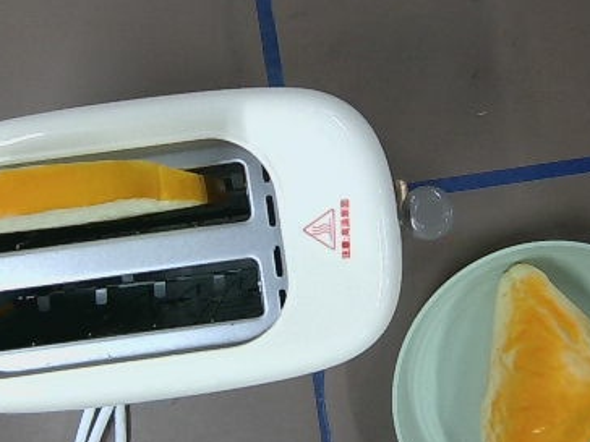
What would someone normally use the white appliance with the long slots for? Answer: It is normally used for browning slices of bread with heat.
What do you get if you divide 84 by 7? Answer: Dividing 84 by 7 gives 12.
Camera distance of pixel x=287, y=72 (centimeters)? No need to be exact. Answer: 47 cm
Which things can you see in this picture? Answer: I can see a white toaster with a piece of bread in one slot, a pale green plate with another piece of bread, a small round knob, some white cables and blue lines on a grey-brown surface.
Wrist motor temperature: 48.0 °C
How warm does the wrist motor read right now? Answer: 48.0 °C
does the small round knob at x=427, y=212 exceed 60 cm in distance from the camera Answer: No
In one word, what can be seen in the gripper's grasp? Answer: Nothing
